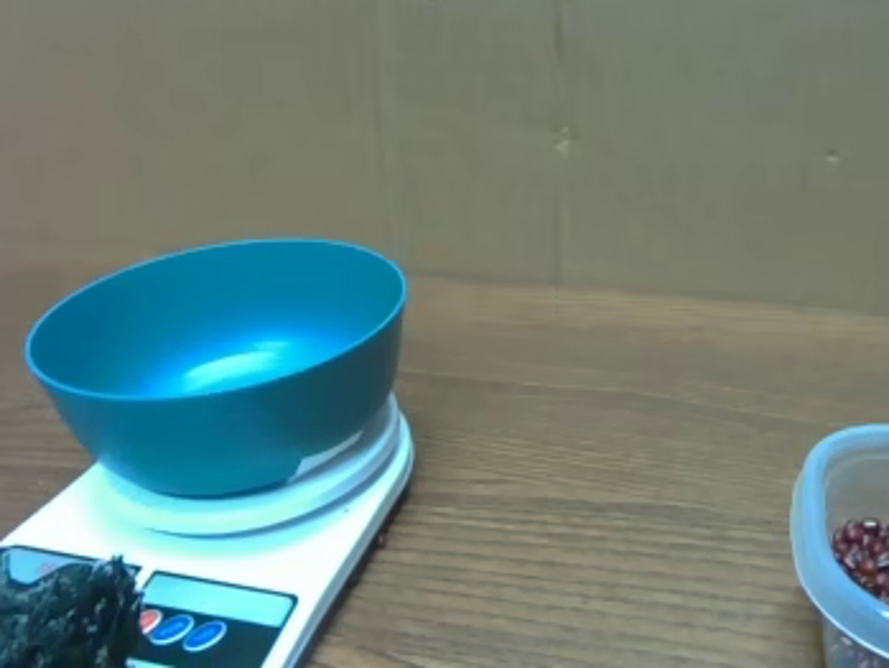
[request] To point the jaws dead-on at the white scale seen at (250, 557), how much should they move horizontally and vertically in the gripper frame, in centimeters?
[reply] 12.2 left, then 16.6 down
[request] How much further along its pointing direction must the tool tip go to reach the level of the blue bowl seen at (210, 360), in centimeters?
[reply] 32.4
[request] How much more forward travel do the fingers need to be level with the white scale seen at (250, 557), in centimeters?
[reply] 19.7
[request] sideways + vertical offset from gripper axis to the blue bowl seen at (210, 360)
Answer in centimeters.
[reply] 18.3 left, then 14.2 down
